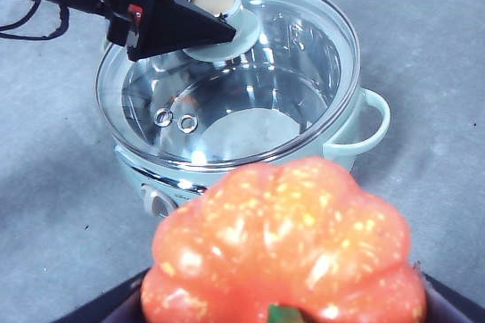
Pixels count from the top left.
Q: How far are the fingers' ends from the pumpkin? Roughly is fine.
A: ~2in
